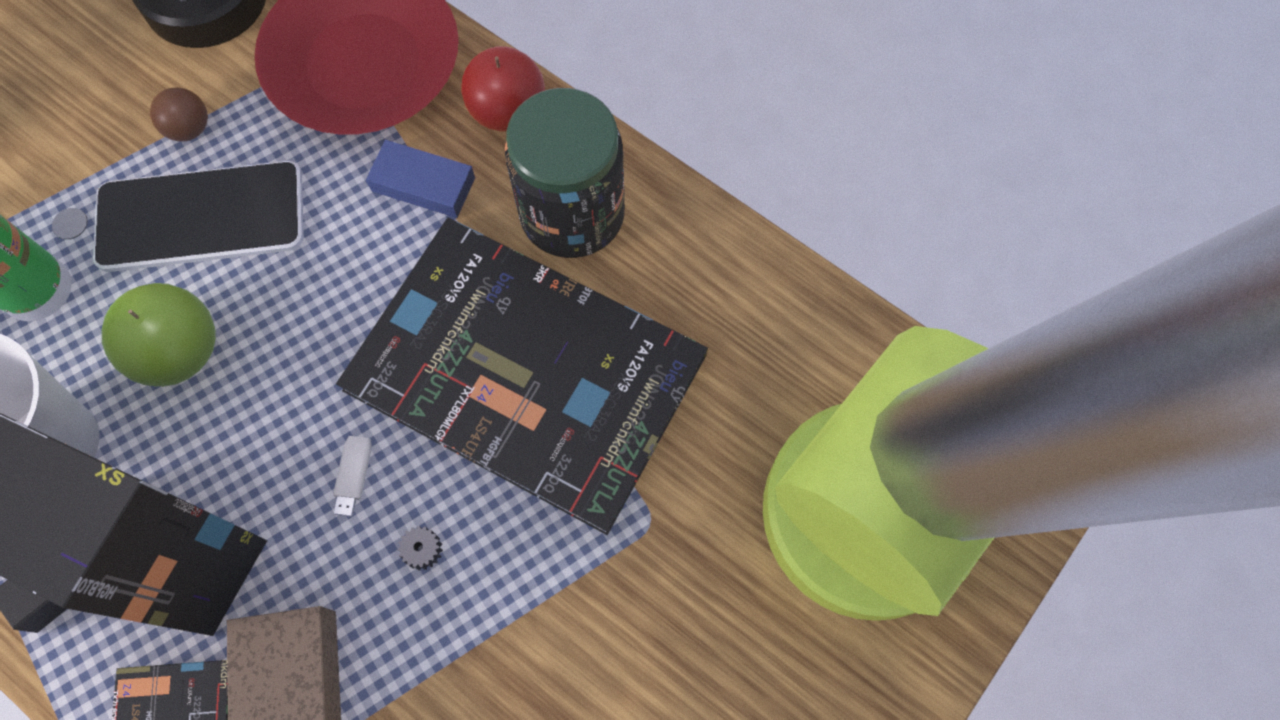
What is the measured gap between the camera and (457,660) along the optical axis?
65.8 cm

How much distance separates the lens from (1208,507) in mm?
324

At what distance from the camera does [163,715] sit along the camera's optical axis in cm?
62.3

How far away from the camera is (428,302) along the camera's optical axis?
28.40 inches

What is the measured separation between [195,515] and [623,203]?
0.350m

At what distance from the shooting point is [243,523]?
0.686 m

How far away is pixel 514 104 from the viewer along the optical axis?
743 millimetres

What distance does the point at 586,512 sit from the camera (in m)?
0.672

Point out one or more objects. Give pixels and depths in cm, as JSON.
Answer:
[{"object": "gear", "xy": [413, 545], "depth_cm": 66.7}, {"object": "book", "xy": [525, 373], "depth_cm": 70.4}]

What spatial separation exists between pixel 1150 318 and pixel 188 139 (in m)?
0.695

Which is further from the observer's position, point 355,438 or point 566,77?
point 566,77

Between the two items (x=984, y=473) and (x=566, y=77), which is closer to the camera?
(x=984, y=473)

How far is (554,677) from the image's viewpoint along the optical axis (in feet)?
2.148

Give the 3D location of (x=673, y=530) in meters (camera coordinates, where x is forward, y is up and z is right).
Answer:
(0.686, -0.115, 0.023)

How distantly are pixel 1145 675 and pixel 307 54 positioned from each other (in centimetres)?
124.4

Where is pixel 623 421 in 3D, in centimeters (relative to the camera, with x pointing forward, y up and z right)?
(69.3, -4.2, -1.1)

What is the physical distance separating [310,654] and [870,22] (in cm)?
139.7

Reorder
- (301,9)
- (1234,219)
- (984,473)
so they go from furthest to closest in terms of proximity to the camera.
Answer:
(1234,219) > (301,9) > (984,473)
